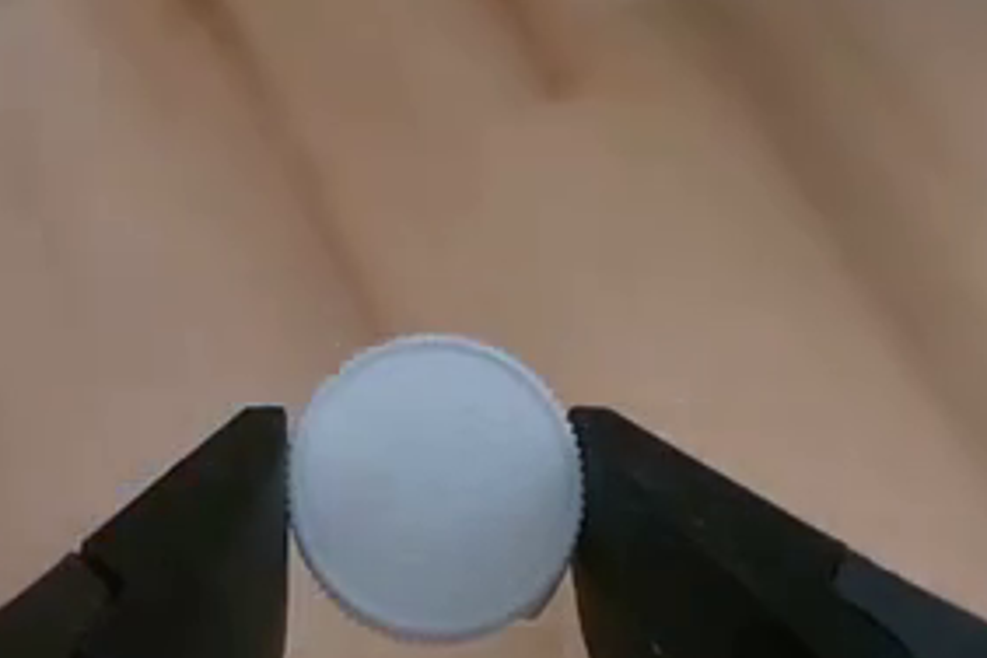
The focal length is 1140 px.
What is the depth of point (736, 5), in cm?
33.6
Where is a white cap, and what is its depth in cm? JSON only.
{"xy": [435, 453], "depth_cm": 9.8}
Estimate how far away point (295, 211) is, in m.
0.302
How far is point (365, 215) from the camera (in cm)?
30.2
